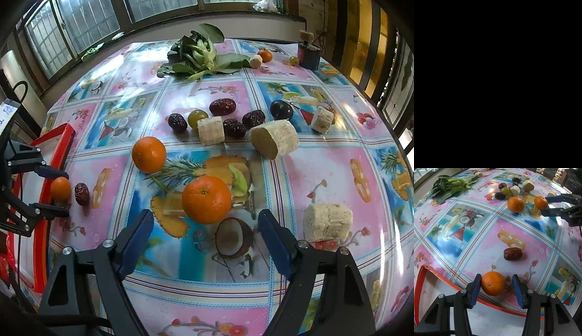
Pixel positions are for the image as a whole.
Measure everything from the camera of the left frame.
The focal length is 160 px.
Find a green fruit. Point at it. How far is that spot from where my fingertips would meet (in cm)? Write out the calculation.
Where the fingertips would meet: pixel (206, 214), depth ≈ 12.9 cm
Green fruit: pixel (197, 117), depth ≈ 15.4 cm
Forward = object depth - fingertip depth = 15.4 - 12.9 = 2.5 cm
Right of the fingertips ≈ -0.9 cm
Down from the fingertips ≈ -8.9 cm
Straight-line distance = √(forward² + right² + down²) = √(2.5² + (-0.9)² + (-8.9)²) = 9.3 cm
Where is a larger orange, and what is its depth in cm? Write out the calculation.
Location: (206, 199)
Edge pixels: (186, 213), (228, 187)
Size in the image = √((228 - 186)² + (213 - 187)²) = 49 px
True size ≈ 3.3 cm
Distance = focal length · true size / size in the image = 160 · 3.3 / 49 = 10.8 cm
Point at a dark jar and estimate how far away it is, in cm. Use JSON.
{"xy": [308, 53], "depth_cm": 20.5}
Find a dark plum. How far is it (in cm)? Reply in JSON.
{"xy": [281, 109], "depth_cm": 14.5}
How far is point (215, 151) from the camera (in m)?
0.152
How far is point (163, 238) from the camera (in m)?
0.116
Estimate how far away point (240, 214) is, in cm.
11.8
